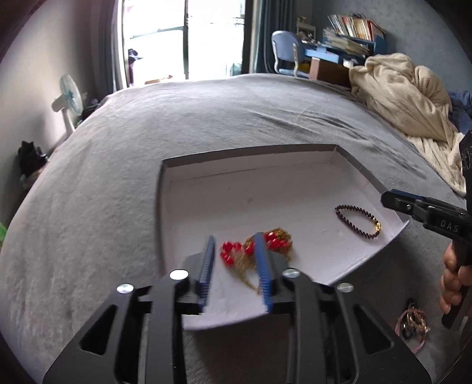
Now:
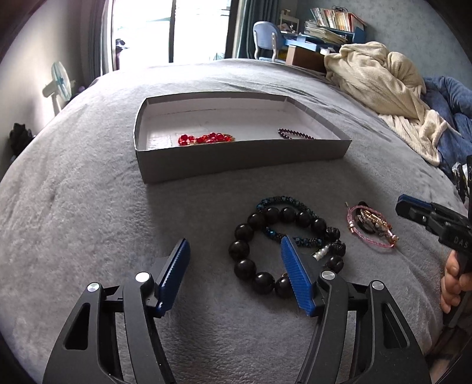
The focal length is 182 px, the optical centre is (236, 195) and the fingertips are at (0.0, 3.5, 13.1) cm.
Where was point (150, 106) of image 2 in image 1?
[170, 170]
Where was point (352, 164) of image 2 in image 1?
[404, 244]
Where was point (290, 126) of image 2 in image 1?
[345, 195]
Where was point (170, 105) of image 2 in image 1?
[197, 168]
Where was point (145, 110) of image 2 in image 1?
[164, 177]
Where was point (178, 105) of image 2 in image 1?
[206, 167]
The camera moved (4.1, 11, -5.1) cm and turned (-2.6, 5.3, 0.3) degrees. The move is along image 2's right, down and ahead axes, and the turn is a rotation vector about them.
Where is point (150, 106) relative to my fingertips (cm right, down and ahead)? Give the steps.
Same point in image 1: (170, 170)
Lens distortion: too large to triangulate
Depth by eye ≈ 25.6 cm
Right of the camera ≈ -14.5 cm
Down from the camera ≈ -14.9 cm
Offset = (right, down, depth) − fingertips = (-14.5, -14.9, 25.6) − (0.0, 3.5, 13.1) = (-14.5, -18.4, 12.5) cm
Between the fingers? no
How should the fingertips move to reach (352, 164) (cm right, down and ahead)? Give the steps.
Same point in image 1: (404, 244)
Lens distortion: too large to triangulate
Depth by eye ≈ 24.3 cm
Right of the camera ≈ 18.5 cm
Down from the camera ≈ -4.8 cm
Offset = (right, down, depth) − fingertips = (18.5, -4.8, 24.3) − (0.0, 3.5, 13.1) = (18.5, -8.3, 11.2) cm
Between the fingers? no
